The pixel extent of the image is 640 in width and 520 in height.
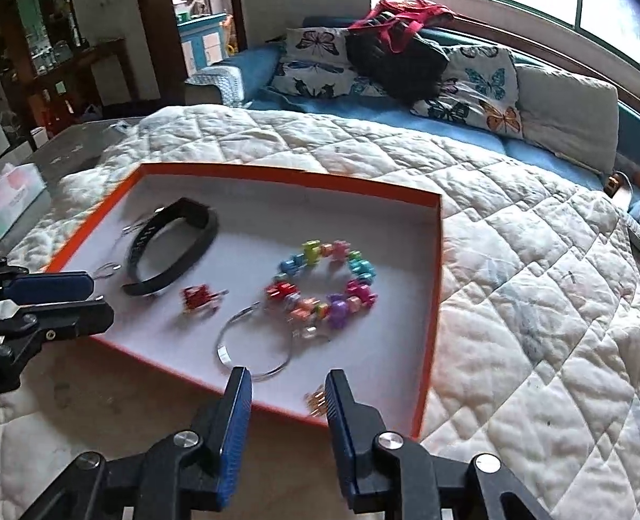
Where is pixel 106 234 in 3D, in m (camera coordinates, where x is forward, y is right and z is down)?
(0.230, -0.175, -0.025)

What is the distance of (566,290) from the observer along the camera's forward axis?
0.627ft

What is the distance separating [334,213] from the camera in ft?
0.77

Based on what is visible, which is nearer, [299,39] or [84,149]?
[84,149]

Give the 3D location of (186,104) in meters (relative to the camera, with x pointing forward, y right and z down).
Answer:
(1.037, -0.468, -0.582)

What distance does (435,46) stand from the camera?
102.8 centimetres

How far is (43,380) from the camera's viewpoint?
0.14m

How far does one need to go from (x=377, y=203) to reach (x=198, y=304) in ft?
0.45

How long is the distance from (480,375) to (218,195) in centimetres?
22.7

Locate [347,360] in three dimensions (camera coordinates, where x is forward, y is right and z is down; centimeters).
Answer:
(16.0, 1.5, 5.0)

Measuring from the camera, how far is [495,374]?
6.00 inches

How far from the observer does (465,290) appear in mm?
193

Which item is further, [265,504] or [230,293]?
[230,293]

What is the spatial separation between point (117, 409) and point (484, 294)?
227 millimetres

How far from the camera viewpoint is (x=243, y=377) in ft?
0.33

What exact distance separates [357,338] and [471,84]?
128.4 centimetres

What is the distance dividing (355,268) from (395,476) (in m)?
0.13

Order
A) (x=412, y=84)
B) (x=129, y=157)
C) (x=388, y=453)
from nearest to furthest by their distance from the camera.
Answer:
(x=388, y=453)
(x=129, y=157)
(x=412, y=84)

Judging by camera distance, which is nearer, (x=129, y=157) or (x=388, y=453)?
(x=388, y=453)

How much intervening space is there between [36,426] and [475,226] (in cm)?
33.3

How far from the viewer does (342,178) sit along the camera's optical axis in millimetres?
227

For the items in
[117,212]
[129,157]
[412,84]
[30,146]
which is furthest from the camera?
[30,146]

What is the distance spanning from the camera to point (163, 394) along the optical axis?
0.481 feet
